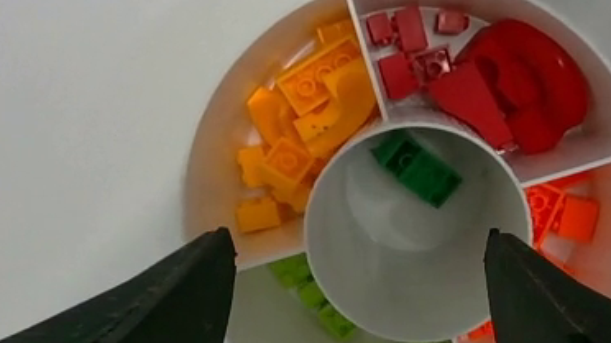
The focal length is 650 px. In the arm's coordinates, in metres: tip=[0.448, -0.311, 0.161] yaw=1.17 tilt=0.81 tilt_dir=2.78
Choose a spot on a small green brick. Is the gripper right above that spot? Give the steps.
Small green brick: at (293, 271)
Where the gripper would land: (381, 192)
Offset right in the image ≈ -0.037 m
Offset up in the image ≈ -0.033 m
Image right, in the arm's axes = (cos(yaw), sin(yaw)) = (cos(1.17), sin(1.17)) = (0.390, 0.921)
Image up, in the arm's axes = (-sin(yaw), cos(yaw)) = (-0.921, 0.390)
Move = offset right × image right + offset up × image up = -0.037 × (0.390, 0.921) + (-0.033) × (-0.921, 0.390) = (0.016, -0.047) m
New position = tip + move = (0.448, -0.311) + (0.016, -0.047) = (0.464, -0.358) m
Distance to move = √(0.016² + (-0.047)²) = 0.050 m
Lined up (within 0.02 m)? 0.050 ≥ 0.02, so no
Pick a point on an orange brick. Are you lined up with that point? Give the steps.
Orange brick: at (301, 82)
Where the gripper would land: (381, 192)
Offset right in the image ≈ -0.027 m
Offset up in the image ≈ 0.043 m
Image right, in the arm's axes = (cos(yaw), sin(yaw)) = (cos(1.17), sin(1.17)) = (0.390, 0.921)
Image up, in the arm's axes = (-sin(yaw), cos(yaw)) = (-0.921, 0.390)
Move = offset right × image right + offset up × image up = -0.027 × (0.390, 0.921) + 0.043 × (-0.921, 0.390) = (-0.050, -0.008) m
New position = tip + move = (0.448, -0.311) + (-0.050, -0.008) = (0.398, -0.319) m
Distance to move = √((-0.050)² + (-0.008)²) = 0.051 m
Lined up (within 0.02 m)? 0.051 ≥ 0.02, so no
